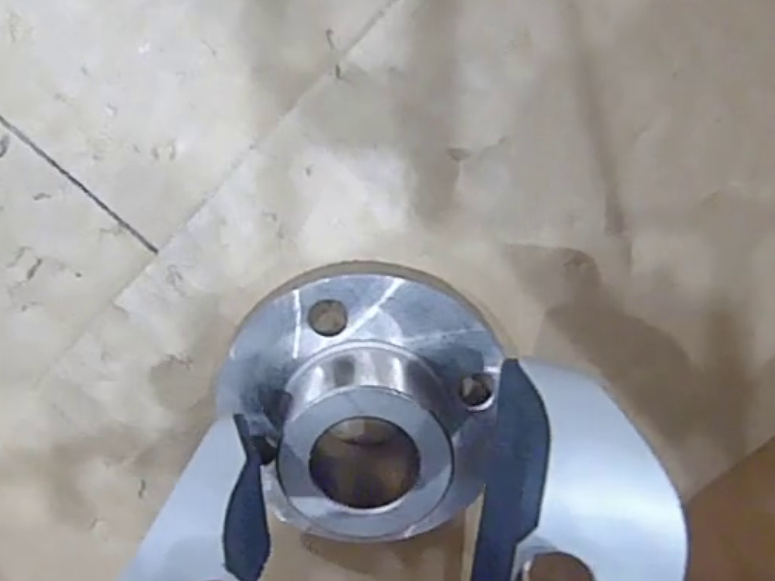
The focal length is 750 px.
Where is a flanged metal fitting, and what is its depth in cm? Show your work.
Pixel: (370, 370)
Opposite edges: (334, 538), (377, 265)
Size in the image = √((377 − 334)² + (538 − 265)²) = 276 px
Actual size ≈ 5.1 cm
Depth = focal length × actual size ÷ size in the image = 750 × 5.1 ÷ 276 = 13.9 cm
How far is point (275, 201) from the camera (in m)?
0.134
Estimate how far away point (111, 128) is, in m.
0.126
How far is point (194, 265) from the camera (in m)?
0.138
